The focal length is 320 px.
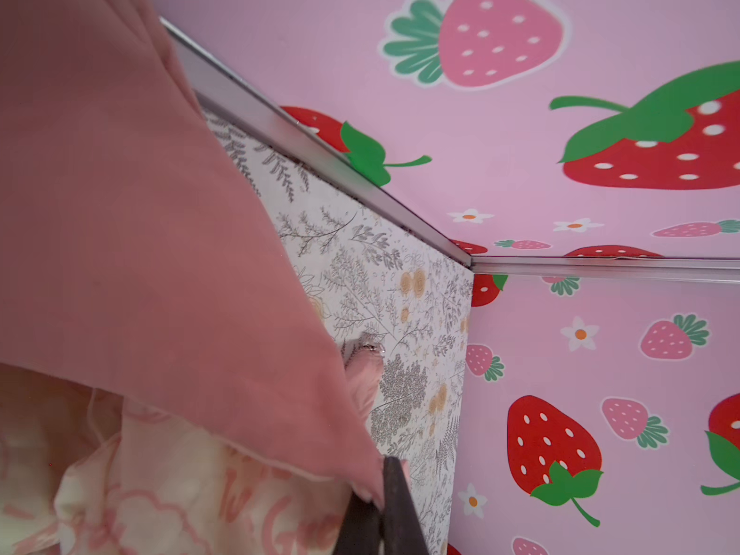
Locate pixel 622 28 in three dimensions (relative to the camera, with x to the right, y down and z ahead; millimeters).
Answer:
(126, -116, 159)

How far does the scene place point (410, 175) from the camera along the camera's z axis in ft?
1.132

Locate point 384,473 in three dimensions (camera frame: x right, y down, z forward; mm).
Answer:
(4, 49, 82)

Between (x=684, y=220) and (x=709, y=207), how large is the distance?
42 mm

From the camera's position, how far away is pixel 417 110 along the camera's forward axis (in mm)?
239

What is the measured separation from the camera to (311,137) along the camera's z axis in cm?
27.8

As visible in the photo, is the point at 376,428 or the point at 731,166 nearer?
the point at 731,166

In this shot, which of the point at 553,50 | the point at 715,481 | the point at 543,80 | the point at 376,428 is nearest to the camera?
the point at 553,50

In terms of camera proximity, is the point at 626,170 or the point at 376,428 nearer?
the point at 626,170

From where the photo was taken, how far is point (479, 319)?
2.312ft

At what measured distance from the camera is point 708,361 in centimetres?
48.6

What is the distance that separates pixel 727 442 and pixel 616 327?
209mm

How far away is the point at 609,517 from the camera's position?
1.713 ft

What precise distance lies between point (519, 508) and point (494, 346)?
300 mm

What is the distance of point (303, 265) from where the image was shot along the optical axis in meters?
0.263

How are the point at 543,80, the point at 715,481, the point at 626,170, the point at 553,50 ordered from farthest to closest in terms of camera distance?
the point at 715,481 → the point at 626,170 → the point at 543,80 → the point at 553,50

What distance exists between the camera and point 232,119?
0.214m

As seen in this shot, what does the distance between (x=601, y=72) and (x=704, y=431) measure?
23.63 inches

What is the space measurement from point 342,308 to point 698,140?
0.308m

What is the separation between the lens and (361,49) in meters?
0.193

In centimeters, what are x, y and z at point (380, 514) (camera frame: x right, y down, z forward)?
(0.3, 5.1, 7.1)

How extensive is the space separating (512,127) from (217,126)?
0.209m

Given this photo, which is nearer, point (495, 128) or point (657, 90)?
point (657, 90)
